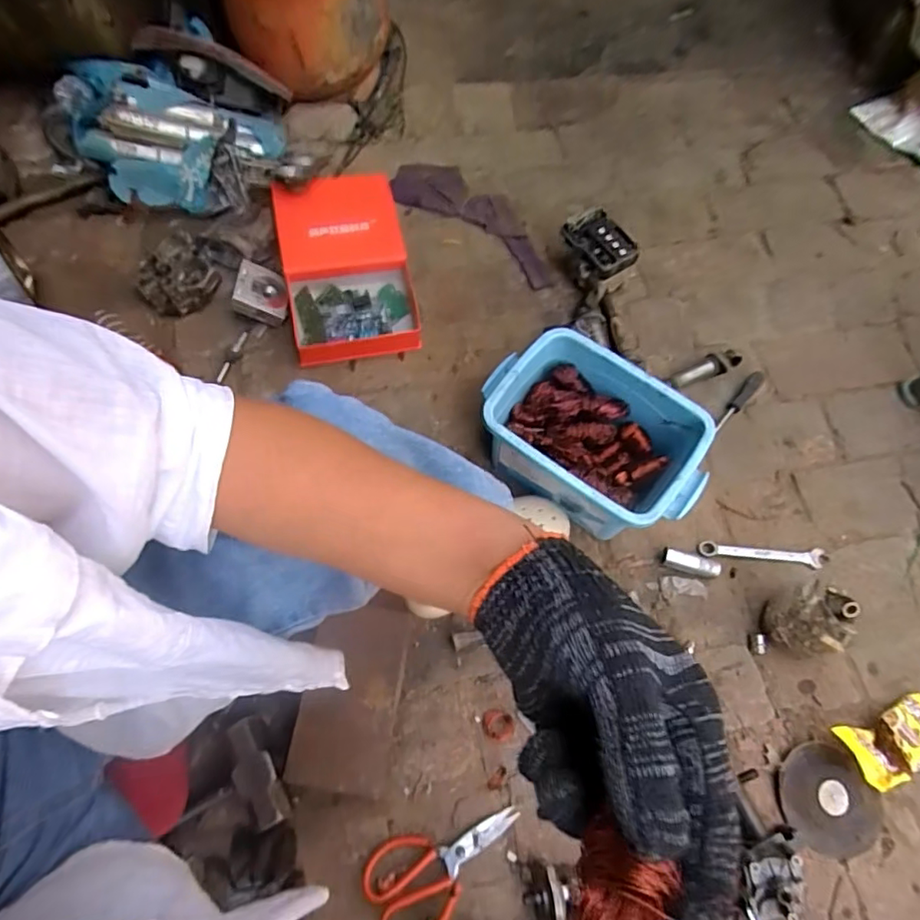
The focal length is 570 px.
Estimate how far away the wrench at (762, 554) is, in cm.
83.5
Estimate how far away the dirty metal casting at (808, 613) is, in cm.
75.4
